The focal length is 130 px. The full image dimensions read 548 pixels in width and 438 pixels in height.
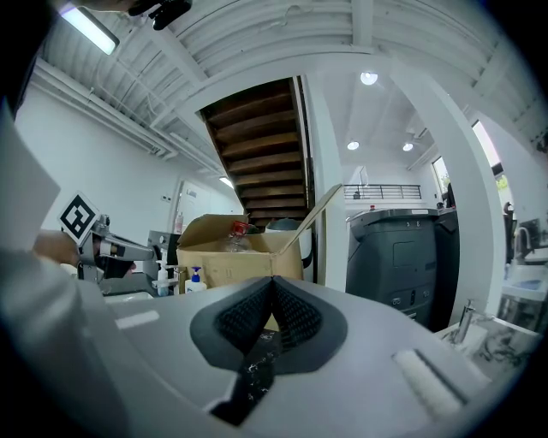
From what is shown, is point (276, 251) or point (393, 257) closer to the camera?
point (393, 257)

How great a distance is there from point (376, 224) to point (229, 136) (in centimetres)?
192.6

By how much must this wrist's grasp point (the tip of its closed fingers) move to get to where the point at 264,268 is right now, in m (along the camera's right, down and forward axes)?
(-0.025, 0.102, 0.255)

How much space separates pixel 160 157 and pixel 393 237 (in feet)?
11.18

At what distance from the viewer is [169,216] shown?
2.17 metres

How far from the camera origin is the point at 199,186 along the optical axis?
9.486ft

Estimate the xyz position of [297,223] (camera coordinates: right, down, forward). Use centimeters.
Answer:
(23.6, 9.0, 133.8)

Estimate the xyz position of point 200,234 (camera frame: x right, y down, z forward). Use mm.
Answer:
(-398, 106, 636)

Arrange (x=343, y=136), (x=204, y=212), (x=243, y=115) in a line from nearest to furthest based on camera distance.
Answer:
(x=243, y=115) < (x=204, y=212) < (x=343, y=136)

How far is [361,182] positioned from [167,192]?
6.63 metres

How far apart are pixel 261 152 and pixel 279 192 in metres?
0.69

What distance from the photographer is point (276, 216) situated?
2489 millimetres

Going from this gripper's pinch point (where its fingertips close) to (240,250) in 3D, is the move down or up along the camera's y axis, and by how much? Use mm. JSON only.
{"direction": "down", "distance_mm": 161}

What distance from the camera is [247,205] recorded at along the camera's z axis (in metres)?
2.52

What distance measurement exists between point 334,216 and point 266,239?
1.780 ft

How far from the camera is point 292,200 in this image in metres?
2.25

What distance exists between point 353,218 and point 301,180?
4.045 ft

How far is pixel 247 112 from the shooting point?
1350mm

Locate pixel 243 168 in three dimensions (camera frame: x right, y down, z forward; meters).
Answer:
(-0.480, -0.722, 1.891)

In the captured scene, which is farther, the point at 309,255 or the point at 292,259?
the point at 309,255

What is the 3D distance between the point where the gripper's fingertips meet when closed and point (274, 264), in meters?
0.27

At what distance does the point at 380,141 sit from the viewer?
3.95m

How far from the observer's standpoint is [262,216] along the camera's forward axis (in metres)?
2.58

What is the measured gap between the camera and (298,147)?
5.227ft

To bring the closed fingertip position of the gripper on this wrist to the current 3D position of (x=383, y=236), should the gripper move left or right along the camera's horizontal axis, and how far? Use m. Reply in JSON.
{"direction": "right", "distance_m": 0.571}

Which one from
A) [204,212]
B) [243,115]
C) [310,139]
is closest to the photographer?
[243,115]

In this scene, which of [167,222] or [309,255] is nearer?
[309,255]
